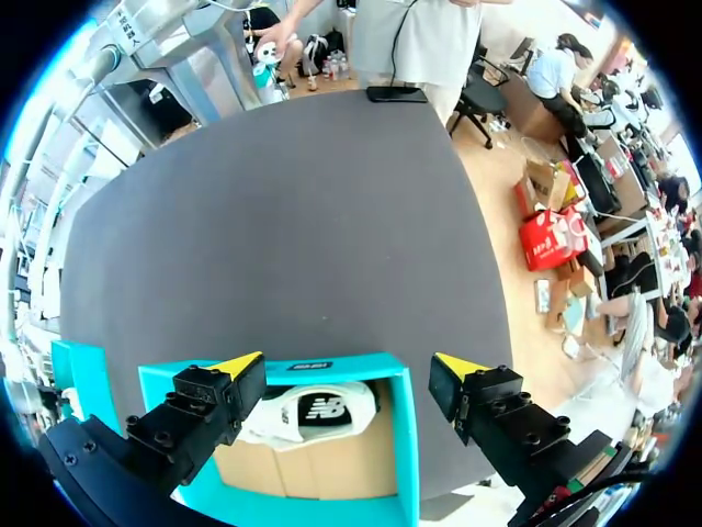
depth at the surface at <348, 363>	11 inches
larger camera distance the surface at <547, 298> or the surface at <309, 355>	the surface at <547, 298>
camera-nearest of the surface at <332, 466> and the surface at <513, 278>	the surface at <332, 466>
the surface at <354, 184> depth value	17 inches
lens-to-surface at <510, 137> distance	55 inches
